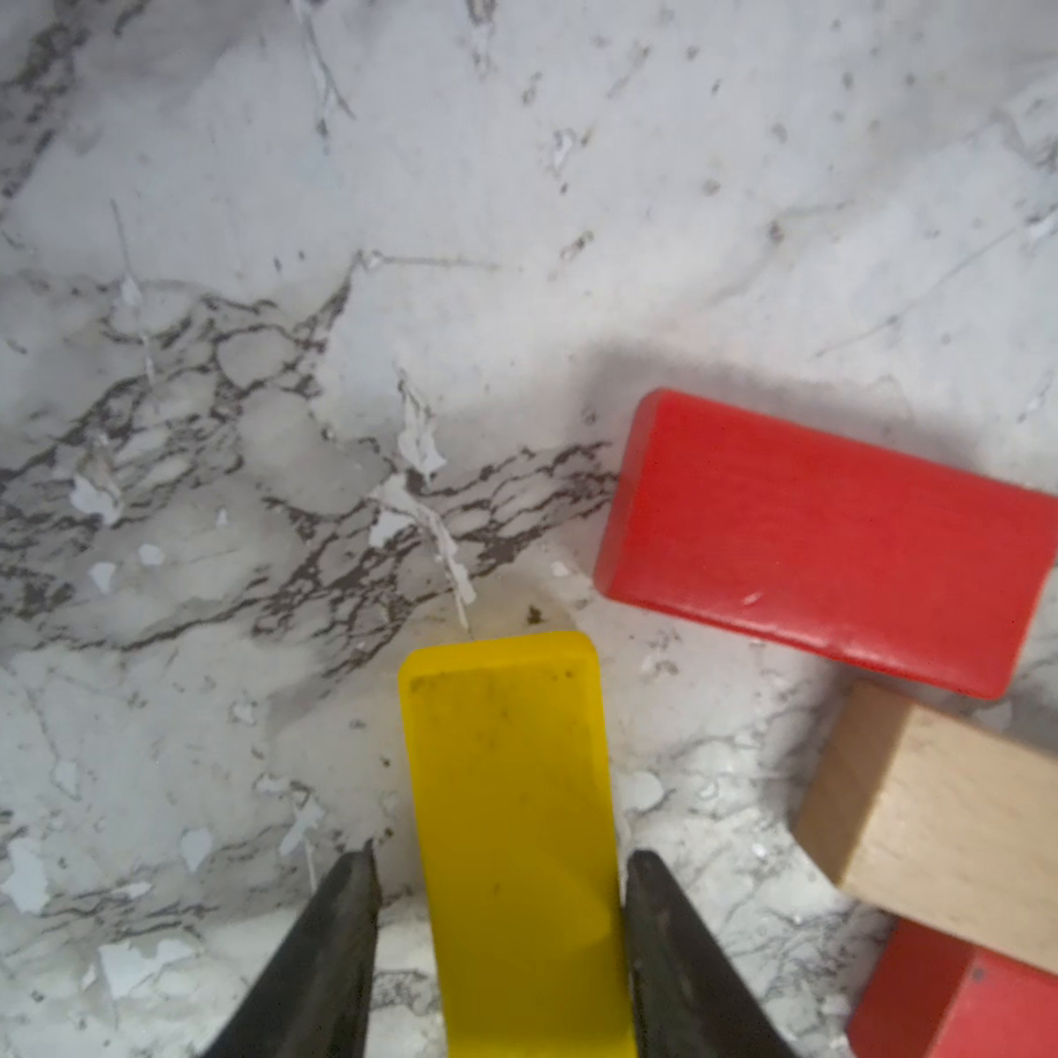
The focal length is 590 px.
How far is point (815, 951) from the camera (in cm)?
10.6
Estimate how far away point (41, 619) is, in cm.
10.3
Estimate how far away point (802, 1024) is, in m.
0.107
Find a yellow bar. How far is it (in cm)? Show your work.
Location: (506, 699)
Opposite edges: (423, 862), (615, 842)
Apparent size = sqrt((615 - 423)^2 + (862 - 842)^2) = 193 px
True size ≈ 2.8 cm
Depth = focal length * true size / apparent size = 590 * 2.8 / 193 = 8.6 cm
